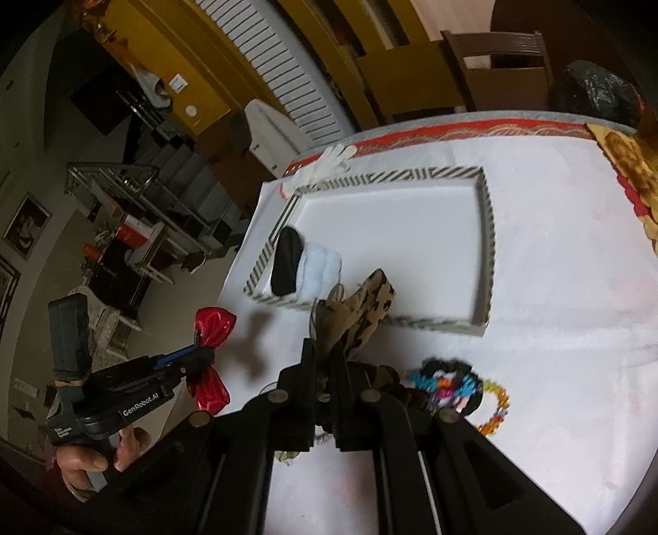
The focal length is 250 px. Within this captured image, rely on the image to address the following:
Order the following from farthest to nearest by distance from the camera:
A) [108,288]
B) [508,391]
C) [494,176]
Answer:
[108,288] → [494,176] → [508,391]

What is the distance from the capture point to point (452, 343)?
222 mm

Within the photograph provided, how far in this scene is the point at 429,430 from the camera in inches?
2.47

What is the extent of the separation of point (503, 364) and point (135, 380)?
1.024 feet

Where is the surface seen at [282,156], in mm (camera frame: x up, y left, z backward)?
(524, 147, -957)

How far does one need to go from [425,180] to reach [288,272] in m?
0.241

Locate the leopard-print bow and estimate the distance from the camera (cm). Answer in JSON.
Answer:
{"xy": [362, 309], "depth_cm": 13.5}

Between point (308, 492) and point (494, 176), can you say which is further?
point (494, 176)

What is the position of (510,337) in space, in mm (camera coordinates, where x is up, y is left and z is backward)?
(-55, -190, -190)

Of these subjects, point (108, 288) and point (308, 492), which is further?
point (108, 288)

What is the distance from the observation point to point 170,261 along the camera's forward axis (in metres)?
2.812

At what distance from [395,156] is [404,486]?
0.494m

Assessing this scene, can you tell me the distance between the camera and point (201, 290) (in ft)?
6.679

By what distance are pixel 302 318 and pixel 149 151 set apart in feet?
12.379

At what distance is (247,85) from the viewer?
815 mm

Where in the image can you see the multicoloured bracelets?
(457, 385)

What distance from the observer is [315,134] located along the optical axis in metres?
1.036

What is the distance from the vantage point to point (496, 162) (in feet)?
0.971

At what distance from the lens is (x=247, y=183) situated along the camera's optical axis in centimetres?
110.5
